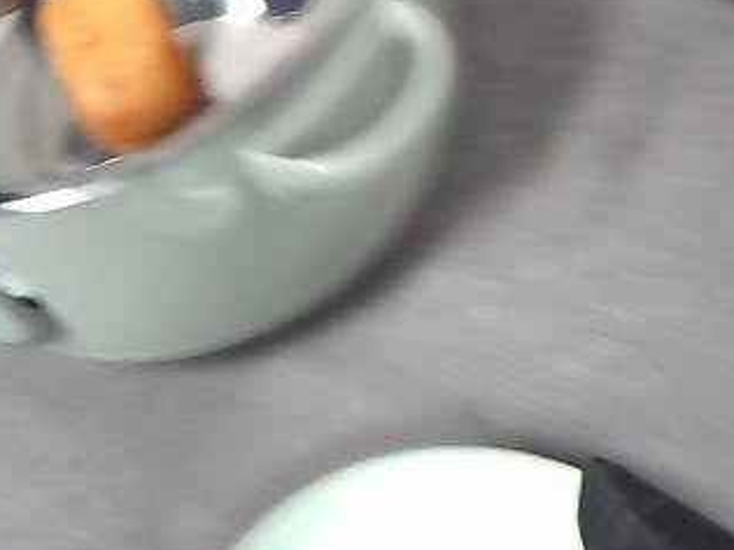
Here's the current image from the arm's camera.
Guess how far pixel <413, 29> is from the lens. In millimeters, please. 333
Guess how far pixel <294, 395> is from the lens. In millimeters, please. 410
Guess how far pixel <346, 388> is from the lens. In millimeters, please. 408
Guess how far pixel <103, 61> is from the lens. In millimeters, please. 390
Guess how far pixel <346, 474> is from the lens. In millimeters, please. 367
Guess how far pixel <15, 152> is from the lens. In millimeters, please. 431
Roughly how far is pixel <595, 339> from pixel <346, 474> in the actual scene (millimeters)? 105
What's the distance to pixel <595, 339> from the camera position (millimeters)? 396
